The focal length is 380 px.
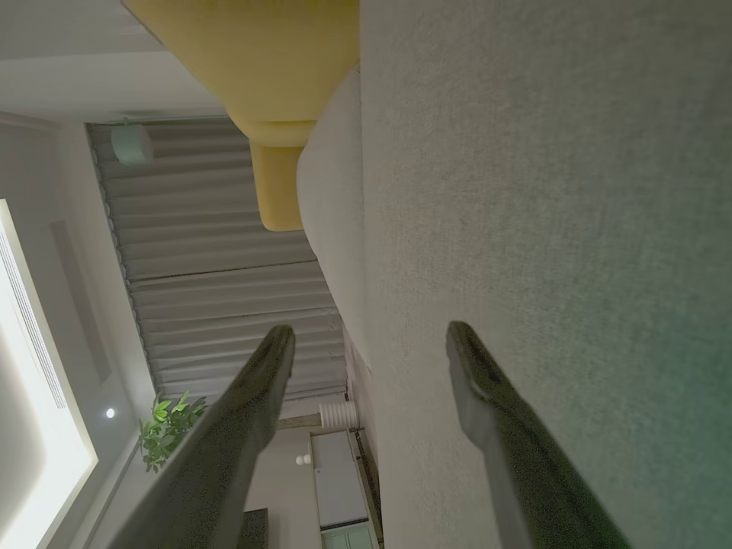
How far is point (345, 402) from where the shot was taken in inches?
138.30

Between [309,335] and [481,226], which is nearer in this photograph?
[481,226]

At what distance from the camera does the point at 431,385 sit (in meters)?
0.240

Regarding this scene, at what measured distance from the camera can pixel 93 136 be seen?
3.203m

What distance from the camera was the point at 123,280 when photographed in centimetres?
345.0

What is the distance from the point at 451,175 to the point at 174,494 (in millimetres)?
169

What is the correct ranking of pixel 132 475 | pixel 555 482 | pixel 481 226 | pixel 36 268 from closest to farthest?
pixel 555 482 < pixel 481 226 < pixel 36 268 < pixel 132 475

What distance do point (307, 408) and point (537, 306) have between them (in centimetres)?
414.8

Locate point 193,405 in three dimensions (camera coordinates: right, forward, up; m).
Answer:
(-1.533, 3.235, -1.159)

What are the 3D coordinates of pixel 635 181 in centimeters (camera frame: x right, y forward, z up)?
(6.6, 9.3, 2.3)

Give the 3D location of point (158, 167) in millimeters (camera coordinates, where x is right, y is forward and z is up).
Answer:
(-1813, 3332, 932)

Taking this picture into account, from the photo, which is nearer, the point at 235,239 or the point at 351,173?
the point at 351,173

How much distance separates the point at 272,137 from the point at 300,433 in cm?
279.6

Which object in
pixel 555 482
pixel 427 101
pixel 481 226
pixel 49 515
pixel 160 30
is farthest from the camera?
pixel 49 515

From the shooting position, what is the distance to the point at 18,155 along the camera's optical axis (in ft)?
8.714

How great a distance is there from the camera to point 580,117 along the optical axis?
110mm

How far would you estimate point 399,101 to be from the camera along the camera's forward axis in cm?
25.4

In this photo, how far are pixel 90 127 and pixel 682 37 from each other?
13.404ft

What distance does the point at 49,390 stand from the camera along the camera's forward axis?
2.618m

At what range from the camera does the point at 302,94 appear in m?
0.965

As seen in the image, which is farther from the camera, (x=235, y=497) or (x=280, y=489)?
(x=280, y=489)

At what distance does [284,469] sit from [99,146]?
3192 mm

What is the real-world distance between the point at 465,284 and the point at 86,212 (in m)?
3.969
